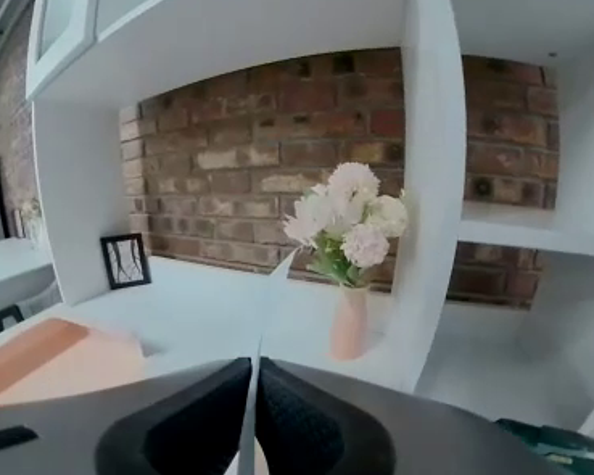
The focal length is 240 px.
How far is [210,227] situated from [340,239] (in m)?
0.44

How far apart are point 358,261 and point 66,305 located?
0.66 metres

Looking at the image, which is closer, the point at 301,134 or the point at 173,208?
the point at 301,134

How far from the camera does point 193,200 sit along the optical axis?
60.4 centimetres

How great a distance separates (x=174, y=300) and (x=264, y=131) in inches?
17.86

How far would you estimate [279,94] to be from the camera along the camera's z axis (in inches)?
18.82

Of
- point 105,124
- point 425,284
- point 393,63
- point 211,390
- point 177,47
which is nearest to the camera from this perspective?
point 211,390

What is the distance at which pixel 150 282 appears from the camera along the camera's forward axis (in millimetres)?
610

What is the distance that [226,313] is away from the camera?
0.50 metres

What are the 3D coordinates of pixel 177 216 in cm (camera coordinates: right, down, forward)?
(-33.4, -6.1, 63.3)

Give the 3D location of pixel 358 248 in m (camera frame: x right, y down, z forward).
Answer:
(0.059, 0.011, 0.235)

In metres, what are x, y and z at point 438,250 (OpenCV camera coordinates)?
(0.113, 0.010, 0.186)

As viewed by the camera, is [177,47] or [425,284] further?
[177,47]

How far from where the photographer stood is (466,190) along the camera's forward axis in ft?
1.42

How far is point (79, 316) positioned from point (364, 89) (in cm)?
68.6

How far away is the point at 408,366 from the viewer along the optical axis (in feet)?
0.71

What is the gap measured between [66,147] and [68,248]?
24.9 centimetres

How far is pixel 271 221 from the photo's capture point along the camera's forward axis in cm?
55.5

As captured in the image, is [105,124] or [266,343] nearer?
[266,343]

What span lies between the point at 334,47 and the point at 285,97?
5.94 inches

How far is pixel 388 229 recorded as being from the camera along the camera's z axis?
242 mm

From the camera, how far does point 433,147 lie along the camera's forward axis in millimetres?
204

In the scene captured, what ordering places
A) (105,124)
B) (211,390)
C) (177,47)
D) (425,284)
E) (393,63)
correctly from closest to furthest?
(211,390), (425,284), (177,47), (393,63), (105,124)
